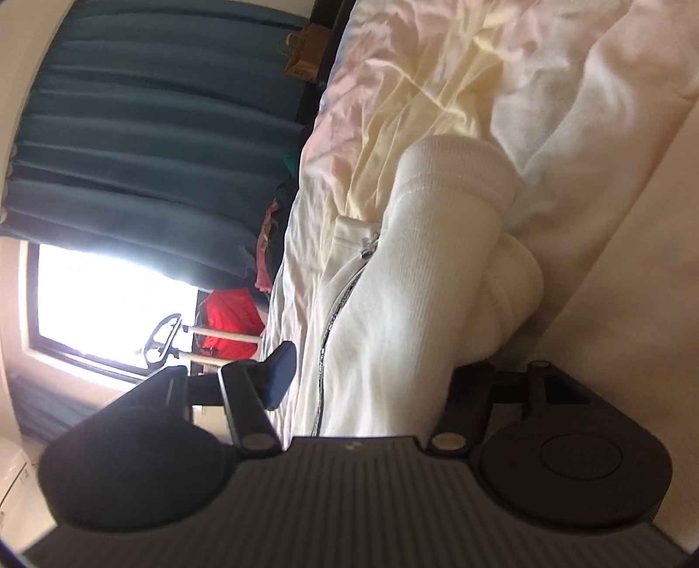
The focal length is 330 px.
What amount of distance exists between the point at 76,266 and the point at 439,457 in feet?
7.38

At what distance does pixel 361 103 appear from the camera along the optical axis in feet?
1.22

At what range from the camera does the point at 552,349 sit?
10.3 cm

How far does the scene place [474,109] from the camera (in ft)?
0.58

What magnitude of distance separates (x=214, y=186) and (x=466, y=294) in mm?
1644

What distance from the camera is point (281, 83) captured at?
146.8 cm

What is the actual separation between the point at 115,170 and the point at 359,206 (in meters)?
1.66

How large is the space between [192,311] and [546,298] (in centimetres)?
192.0

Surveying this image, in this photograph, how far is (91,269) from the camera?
1.50 metres

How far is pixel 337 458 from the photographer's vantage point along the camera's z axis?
2.05 inches

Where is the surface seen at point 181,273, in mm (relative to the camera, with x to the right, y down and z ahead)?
(-892, 8, 1499)

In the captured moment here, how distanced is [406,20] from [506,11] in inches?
7.82

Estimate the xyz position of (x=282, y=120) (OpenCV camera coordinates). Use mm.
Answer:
(-370, -758, 1486)

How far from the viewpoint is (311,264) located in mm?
467

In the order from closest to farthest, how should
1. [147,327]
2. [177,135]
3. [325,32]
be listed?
[325,32]
[177,135]
[147,327]

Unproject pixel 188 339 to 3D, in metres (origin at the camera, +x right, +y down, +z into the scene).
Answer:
(-0.759, 0.305, 1.312)

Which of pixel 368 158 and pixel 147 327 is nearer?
pixel 368 158

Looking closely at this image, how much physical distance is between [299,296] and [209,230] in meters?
1.23

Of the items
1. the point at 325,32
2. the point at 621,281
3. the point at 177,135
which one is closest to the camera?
the point at 621,281

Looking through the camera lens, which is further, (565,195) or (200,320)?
(200,320)

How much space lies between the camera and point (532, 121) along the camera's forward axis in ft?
0.42

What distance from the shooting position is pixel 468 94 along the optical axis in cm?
18.5

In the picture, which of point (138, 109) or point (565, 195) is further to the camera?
point (138, 109)
